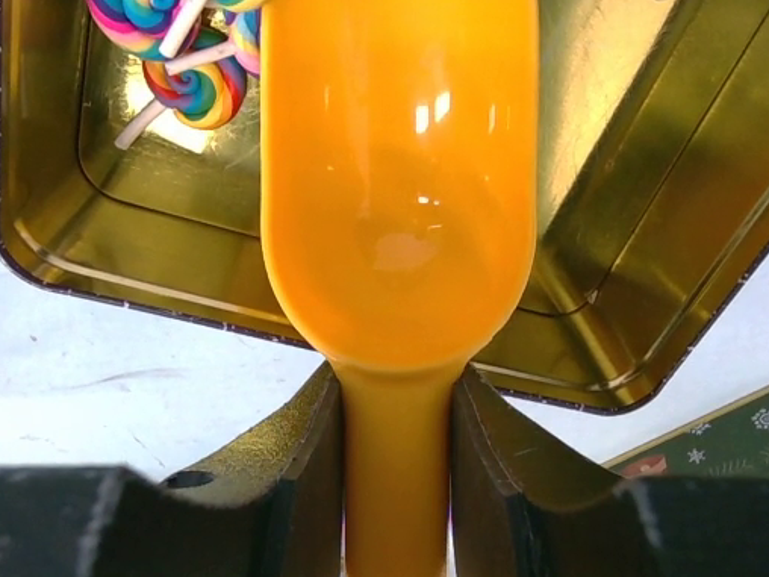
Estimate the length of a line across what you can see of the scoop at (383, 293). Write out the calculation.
Real size ≈ 5.2 cm
Edge pixels: (276, 293), (521, 293)
Size in pixels = 521 − 276 = 245 px
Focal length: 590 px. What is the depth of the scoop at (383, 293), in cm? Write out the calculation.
Distance = focal length × real size / size in pixels = 590 × 5.2 / 245 = 12.5 cm
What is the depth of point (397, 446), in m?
0.121
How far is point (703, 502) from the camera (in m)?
0.033
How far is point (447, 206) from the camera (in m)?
0.128
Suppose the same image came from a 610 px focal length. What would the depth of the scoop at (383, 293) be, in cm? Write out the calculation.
Distance = focal length × real size / size in pixels = 610 × 5.2 / 245 = 12.9 cm
